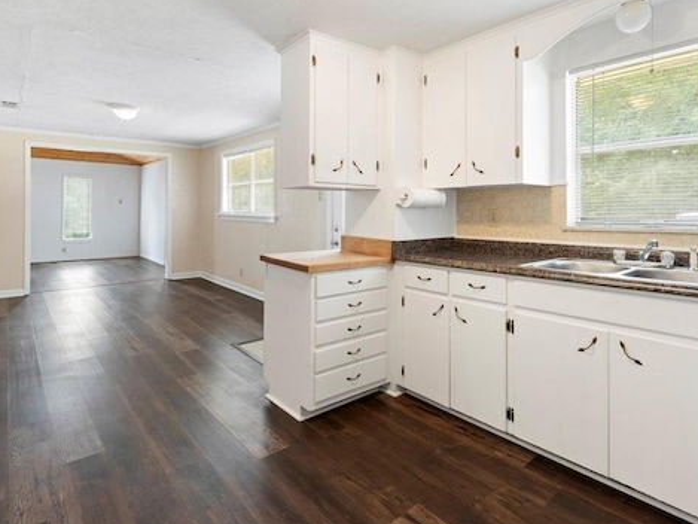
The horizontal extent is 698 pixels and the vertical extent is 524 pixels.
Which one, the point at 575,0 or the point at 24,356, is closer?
the point at 575,0

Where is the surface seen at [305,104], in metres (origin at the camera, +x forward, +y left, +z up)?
(2.79, 0.27, 0.99)

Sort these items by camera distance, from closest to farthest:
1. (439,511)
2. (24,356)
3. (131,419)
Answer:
(439,511) → (131,419) → (24,356)

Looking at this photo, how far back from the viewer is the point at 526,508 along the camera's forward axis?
1823 mm

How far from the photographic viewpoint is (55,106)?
15.9 feet

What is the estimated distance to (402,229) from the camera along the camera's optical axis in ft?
9.88

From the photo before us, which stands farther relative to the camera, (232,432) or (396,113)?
(396,113)

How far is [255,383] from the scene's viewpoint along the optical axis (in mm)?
3178

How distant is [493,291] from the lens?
2.35 m

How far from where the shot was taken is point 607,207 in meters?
2.58

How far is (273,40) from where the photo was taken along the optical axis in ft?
9.63

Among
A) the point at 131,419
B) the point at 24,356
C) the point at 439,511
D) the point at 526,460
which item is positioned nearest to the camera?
the point at 439,511

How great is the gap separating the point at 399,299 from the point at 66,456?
6.62 ft

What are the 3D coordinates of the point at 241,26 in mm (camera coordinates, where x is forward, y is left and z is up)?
(2721, 652, 1441)

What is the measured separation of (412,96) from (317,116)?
739mm

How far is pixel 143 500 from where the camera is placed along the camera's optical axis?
74.3 inches

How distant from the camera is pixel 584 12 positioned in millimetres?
2321

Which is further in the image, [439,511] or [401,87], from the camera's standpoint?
[401,87]

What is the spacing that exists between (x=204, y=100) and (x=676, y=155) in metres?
4.04

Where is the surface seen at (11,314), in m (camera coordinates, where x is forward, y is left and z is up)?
(5.14, 3.88, -0.61)

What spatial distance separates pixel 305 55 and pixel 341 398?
2.16 meters

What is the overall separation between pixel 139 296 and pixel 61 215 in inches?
219

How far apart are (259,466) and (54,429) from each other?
127 cm
